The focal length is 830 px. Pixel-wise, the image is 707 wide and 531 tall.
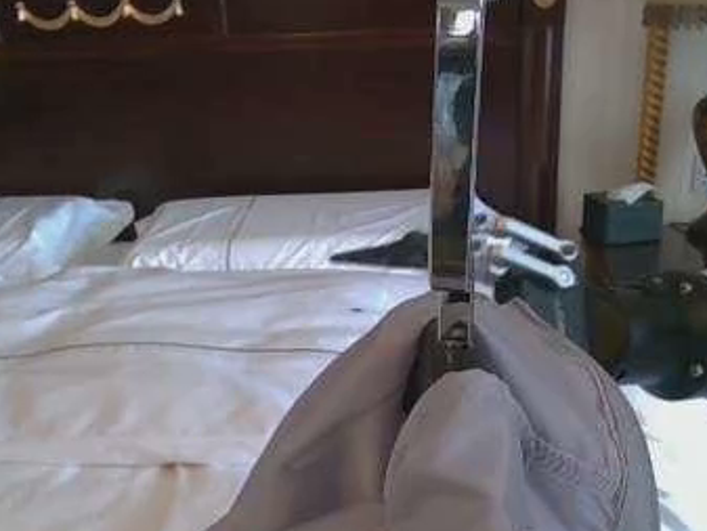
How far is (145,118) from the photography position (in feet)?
6.15

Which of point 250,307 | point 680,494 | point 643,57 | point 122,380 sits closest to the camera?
point 680,494

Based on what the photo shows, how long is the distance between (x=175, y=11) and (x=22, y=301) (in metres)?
0.83

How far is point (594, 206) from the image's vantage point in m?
1.68

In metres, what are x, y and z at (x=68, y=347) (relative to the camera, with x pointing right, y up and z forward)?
(-0.361, -0.106, 1.063)

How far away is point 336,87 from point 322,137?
0.11 metres

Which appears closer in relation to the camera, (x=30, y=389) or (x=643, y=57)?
(x=30, y=389)

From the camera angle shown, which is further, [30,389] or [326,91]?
[326,91]

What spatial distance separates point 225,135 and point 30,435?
1064 mm

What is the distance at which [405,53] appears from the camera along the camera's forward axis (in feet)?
5.85

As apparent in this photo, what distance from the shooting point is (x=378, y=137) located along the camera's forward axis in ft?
6.05

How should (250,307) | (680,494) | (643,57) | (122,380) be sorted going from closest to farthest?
(680,494) < (122,380) < (250,307) < (643,57)

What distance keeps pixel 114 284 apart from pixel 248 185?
26.38 inches

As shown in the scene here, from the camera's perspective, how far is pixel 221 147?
1880mm

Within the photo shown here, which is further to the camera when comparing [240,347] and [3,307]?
[3,307]

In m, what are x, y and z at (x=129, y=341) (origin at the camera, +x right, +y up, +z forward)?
(-0.281, -0.097, 1.051)

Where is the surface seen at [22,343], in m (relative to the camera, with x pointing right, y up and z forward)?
(-0.431, -0.103, 1.095)

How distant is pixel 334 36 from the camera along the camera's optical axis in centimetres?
178.7

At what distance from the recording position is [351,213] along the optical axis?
1640mm

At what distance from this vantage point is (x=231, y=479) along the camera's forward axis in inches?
33.03

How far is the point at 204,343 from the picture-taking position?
104.0cm

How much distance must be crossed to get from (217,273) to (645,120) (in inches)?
40.51

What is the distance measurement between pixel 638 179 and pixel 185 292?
111.4 centimetres
